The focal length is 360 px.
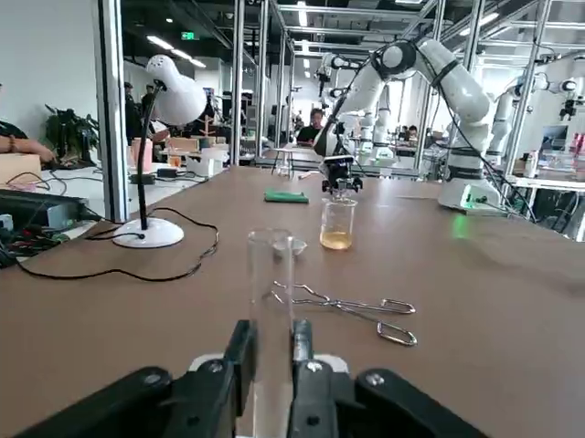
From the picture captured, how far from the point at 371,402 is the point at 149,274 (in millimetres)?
540

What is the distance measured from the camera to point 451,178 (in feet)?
4.119

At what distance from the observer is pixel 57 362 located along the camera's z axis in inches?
14.00

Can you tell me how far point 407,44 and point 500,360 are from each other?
1.175 meters

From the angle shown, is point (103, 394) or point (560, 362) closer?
point (103, 394)

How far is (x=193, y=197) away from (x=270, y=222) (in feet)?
1.190

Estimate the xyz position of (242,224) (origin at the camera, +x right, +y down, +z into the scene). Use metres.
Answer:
(-0.129, 0.000, 0.896)

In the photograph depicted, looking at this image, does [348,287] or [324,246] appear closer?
[348,287]

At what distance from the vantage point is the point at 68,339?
393mm

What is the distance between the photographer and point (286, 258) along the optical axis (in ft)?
0.469

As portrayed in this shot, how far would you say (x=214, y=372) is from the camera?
10.6 centimetres

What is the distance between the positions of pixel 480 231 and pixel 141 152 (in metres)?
0.881

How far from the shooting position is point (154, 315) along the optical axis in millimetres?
455

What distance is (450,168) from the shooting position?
1.251 meters

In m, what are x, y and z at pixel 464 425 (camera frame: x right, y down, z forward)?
(0.041, 0.048, 0.083)

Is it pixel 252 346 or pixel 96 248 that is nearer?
pixel 252 346

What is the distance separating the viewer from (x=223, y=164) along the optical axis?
6.278 feet

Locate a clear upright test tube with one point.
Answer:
(271,284)
